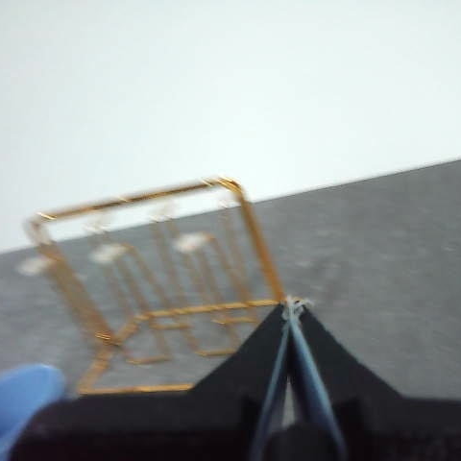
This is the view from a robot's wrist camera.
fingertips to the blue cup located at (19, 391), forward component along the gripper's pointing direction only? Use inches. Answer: 5.5 inches
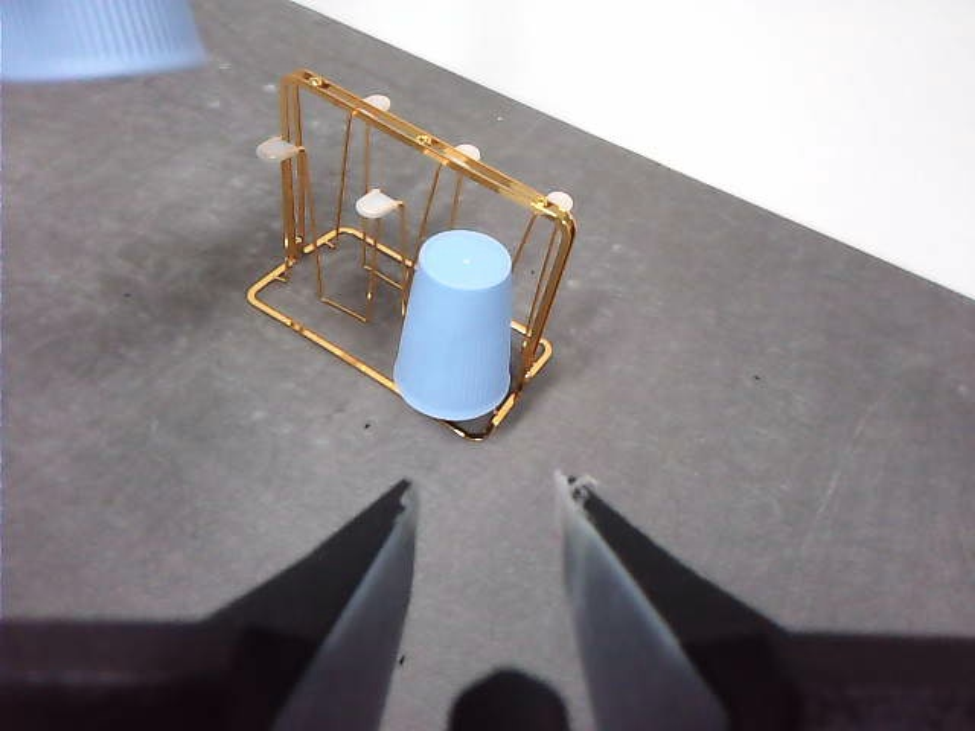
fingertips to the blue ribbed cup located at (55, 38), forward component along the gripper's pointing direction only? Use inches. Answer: 9.1 inches
